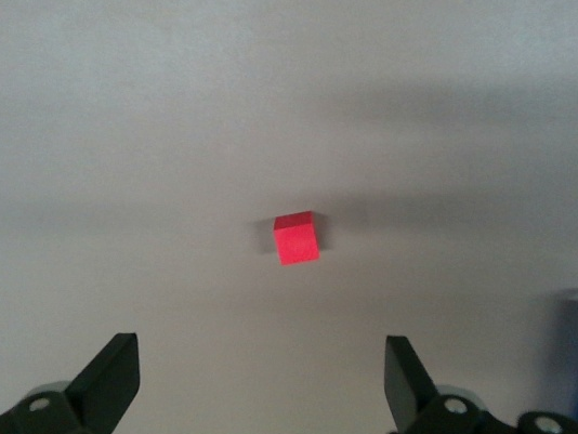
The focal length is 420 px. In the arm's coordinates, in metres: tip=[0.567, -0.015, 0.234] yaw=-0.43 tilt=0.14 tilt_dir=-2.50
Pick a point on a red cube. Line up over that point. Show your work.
Red cube: at (294, 238)
Where the gripper would land: (292, 228)
Gap right in the image ≈ 0.002 m
Gap up in the image ≈ -0.009 m
Image right, in the arm's axes = (cos(yaw), sin(yaw)) = (cos(-0.43), sin(-0.43)) = (0.909, -0.417)
Image up, in the arm's axes = (-sin(yaw), cos(yaw)) = (0.417, 0.909)
Move = gap right × image right + gap up × image up = 0.002 × (0.909, -0.417) + (-0.009) × (0.417, 0.909) = (-0.002, -0.009) m
Goal = tip + move = (0.567, -0.015) + (-0.002, -0.009) = (0.565, -0.024) m
Length of the move = √((-0.002)² + (-0.009)²) = 0.009 m
Lined up already (within 0.02 m)? 0.009 < 0.02, so yes
